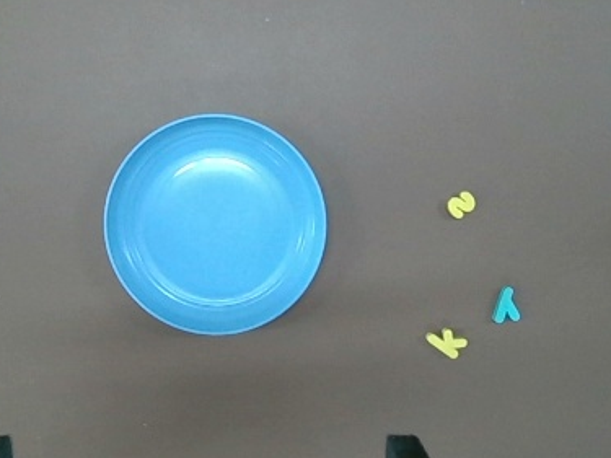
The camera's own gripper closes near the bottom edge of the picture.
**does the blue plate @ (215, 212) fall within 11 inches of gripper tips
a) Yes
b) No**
b

